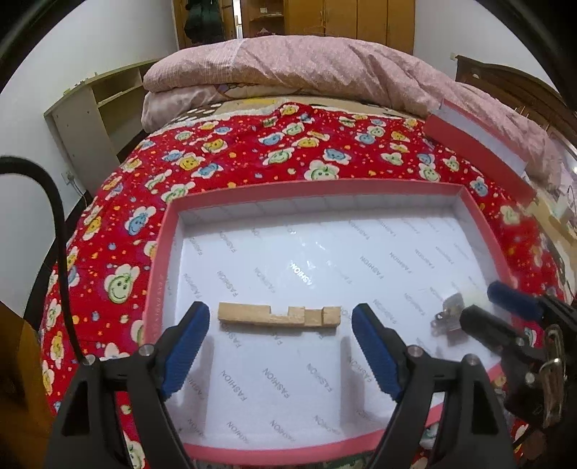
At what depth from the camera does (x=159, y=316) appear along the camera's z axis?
0.393 feet

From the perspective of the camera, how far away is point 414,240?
0.548 ft

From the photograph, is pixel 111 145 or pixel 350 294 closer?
pixel 350 294

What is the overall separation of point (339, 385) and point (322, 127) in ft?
1.133

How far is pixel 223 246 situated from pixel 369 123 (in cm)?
36.1

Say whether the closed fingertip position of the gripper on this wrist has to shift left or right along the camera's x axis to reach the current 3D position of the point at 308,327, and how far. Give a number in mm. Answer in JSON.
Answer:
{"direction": "right", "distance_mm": 19}

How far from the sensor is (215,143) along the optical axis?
28.8cm

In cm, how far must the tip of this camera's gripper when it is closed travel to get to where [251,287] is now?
2.8

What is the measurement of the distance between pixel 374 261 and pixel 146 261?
0.185 metres

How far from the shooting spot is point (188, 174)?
0.241m

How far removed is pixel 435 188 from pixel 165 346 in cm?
23.5

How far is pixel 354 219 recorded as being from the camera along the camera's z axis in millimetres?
179

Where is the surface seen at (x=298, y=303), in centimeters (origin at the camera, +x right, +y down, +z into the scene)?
(1.3, 3.8, 14.3)

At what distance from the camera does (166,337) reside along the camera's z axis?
0.258 ft

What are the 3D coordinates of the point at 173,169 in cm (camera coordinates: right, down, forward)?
(-14.0, -10.2, 25.7)

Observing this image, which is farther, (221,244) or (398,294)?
(221,244)

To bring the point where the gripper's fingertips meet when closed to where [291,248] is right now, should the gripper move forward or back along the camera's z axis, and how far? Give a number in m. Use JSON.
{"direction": "forward", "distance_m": 0.035}

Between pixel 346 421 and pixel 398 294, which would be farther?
pixel 398 294

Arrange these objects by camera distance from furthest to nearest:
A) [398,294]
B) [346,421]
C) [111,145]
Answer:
[111,145] > [398,294] > [346,421]

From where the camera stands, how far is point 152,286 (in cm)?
11.9

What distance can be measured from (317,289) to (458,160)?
360mm

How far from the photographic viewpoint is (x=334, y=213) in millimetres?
180

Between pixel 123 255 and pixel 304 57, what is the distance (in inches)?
26.36

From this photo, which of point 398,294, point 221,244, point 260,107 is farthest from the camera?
point 260,107

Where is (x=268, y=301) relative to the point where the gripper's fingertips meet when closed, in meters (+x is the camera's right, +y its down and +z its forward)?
(-0.007, 0.002, 0.014)

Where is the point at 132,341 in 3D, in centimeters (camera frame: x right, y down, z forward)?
(-10.8, 7.0, 12.5)

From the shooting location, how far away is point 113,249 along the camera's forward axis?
173 millimetres
